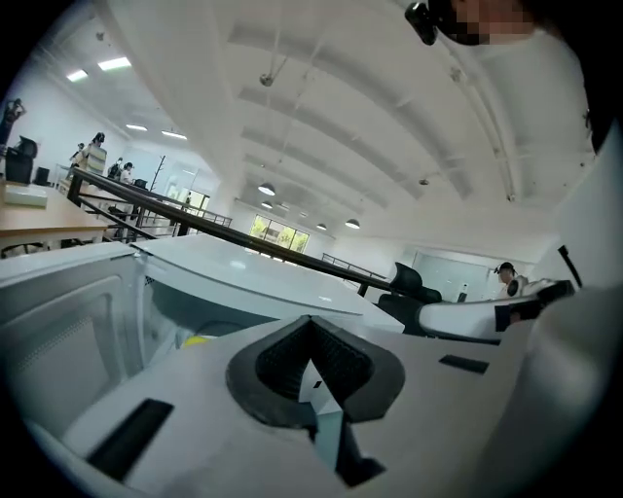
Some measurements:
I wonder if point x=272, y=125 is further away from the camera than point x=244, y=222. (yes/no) No
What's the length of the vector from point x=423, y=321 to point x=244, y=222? Taking depth into account, point x=423, y=321 and point x=244, y=222 are 6.21 m apart.
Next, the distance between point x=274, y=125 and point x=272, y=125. The segment joining point x=274, y=125 and point x=272, y=125 has a length of 0.09 m.
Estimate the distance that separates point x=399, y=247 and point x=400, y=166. Point x=400, y=166 lies at a distance from point x=399, y=247 of about 3.53 m.
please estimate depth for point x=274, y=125 From where the picture was taken, point x=274, y=125 is about 3.20 m away.
